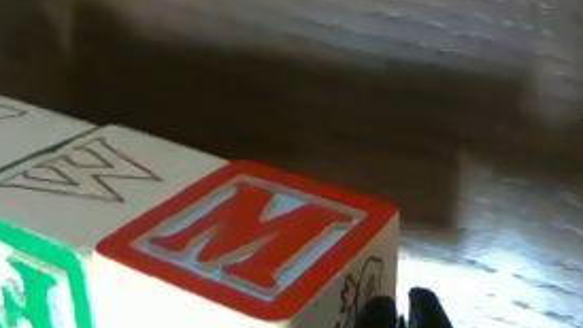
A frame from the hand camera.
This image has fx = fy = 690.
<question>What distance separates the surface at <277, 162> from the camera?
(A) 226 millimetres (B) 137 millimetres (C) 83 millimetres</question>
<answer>B</answer>
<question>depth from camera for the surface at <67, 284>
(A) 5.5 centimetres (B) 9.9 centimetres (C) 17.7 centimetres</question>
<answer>B</answer>
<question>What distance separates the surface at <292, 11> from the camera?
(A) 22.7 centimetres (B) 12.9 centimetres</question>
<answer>B</answer>
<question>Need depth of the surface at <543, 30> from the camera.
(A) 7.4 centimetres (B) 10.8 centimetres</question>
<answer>B</answer>
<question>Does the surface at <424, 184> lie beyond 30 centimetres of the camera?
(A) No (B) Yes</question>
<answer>A</answer>
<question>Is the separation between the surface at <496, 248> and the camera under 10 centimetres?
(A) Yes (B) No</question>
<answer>B</answer>
